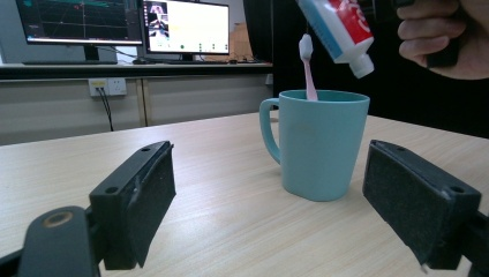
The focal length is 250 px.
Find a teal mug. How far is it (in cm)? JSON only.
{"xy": [321, 124], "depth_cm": 21.8}
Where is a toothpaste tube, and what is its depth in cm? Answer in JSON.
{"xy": [335, 16], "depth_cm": 21.9}
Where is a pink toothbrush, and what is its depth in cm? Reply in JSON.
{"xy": [306, 42], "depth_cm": 29.5}
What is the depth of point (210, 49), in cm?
184.4
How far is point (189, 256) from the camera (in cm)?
18.0
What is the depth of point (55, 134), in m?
1.210
